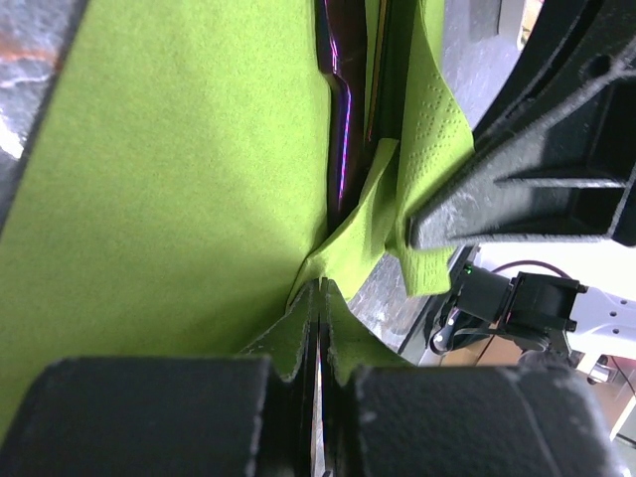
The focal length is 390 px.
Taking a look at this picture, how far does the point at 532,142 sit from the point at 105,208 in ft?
0.43

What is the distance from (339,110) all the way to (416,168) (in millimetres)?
33

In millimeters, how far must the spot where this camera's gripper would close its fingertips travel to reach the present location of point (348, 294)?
41

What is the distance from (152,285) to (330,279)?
2.88 inches

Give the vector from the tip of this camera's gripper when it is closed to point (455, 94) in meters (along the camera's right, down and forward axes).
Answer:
(0.082, -0.107, 0.087)

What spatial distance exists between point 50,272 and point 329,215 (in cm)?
9.5

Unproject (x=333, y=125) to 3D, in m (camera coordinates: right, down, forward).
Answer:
(0.003, -0.037, 0.125)

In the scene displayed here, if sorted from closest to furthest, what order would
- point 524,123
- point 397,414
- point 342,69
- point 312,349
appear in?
point 397,414
point 312,349
point 342,69
point 524,123

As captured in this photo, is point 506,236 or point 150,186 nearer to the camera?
point 150,186

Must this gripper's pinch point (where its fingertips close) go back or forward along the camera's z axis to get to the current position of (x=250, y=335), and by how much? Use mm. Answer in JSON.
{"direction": "back", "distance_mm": 25}

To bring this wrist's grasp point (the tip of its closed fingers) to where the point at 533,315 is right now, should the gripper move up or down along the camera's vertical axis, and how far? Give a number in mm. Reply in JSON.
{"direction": "down", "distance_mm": 68}

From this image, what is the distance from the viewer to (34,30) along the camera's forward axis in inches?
2.05

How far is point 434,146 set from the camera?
0.13m

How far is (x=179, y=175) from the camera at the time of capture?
8.1 centimetres

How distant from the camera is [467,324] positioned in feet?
1.78

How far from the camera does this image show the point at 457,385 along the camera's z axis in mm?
34

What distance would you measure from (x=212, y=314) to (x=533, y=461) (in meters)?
0.09

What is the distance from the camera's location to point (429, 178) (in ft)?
0.44

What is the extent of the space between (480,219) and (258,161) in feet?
0.28

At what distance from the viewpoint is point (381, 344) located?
0.09m

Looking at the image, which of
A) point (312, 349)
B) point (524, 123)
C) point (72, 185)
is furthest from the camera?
point (524, 123)

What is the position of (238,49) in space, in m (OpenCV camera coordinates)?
(-0.018, -0.040, 0.082)

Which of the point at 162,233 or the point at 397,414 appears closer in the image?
the point at 397,414

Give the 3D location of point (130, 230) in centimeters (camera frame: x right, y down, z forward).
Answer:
(-3.7, -0.2, 7.5)

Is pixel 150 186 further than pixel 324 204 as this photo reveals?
No

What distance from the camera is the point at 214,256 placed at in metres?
0.10

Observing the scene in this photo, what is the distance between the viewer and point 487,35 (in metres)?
0.25
